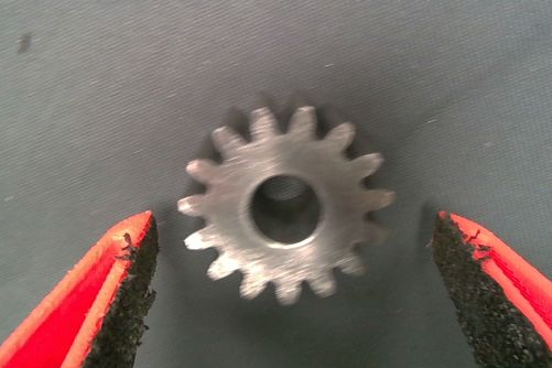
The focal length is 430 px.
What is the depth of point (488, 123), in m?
0.10
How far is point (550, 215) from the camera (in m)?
0.11
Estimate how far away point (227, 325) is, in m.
0.12
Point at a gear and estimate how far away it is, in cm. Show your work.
Pixel: (273, 153)
Edge pixels: (268, 282), (307, 107)
Size in pixels = sqrt((307 - 268)^2 + (282 - 107)^2) = 179 px
True size: about 4.2 cm
Distance = focal length * true size / size in pixels = 430 * 4.2 / 179 = 10.1 cm
